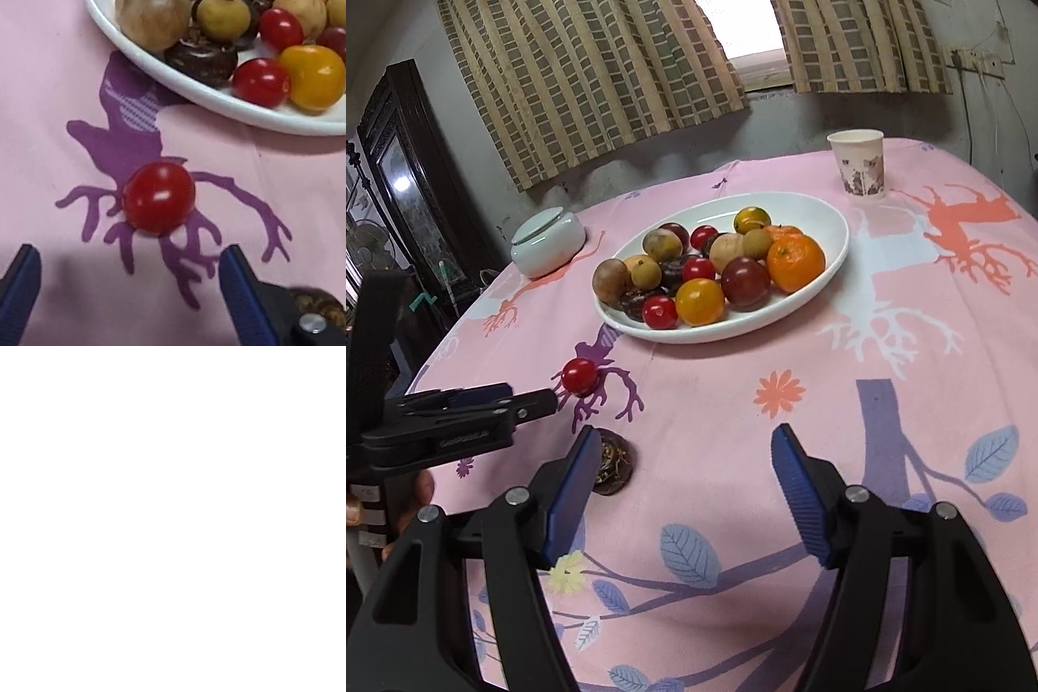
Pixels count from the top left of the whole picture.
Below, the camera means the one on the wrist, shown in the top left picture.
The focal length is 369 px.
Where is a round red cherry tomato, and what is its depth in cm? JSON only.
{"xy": [159, 197], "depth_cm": 14.7}
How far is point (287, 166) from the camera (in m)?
0.18
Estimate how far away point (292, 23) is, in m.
0.20
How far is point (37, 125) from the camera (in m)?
0.19
